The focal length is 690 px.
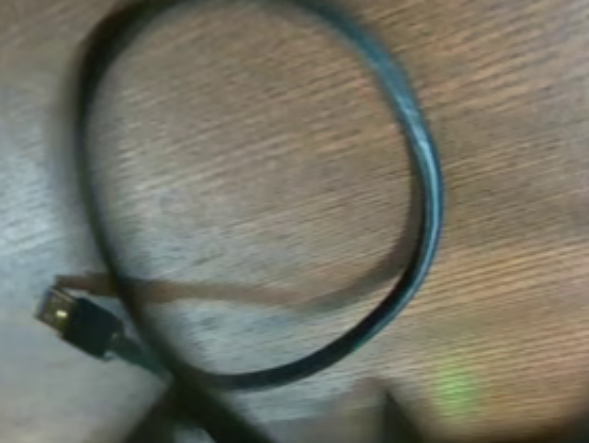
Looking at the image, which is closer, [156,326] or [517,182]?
[517,182]

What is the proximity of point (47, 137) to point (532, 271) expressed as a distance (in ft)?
0.464

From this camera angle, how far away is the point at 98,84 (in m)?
0.182

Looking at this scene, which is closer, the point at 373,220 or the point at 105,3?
the point at 105,3

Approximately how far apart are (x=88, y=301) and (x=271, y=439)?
8.6 centimetres

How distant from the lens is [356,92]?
0.547 ft

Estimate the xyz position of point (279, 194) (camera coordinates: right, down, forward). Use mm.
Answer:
(-4, -8, 192)

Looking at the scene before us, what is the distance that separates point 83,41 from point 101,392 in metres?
0.151

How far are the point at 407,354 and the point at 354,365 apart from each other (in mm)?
19

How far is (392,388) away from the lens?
232 millimetres

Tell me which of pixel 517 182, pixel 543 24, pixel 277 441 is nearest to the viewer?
pixel 543 24

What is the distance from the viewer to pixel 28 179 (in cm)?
21.0

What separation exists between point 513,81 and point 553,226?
0.043 meters

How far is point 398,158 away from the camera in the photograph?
176 mm

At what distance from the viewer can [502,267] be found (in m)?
0.191

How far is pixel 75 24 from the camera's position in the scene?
17.2cm

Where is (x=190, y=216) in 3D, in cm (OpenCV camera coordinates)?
(-3.1, -0.2, 20.5)

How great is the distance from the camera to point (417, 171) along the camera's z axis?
17.7cm

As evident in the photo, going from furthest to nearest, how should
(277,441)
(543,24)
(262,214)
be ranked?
1. (277,441)
2. (262,214)
3. (543,24)

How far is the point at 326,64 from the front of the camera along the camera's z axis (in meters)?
0.164

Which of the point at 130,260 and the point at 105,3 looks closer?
the point at 105,3

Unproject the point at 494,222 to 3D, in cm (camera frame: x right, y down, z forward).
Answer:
(5.2, 0.0, 18.2)

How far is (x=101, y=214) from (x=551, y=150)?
0.131 metres
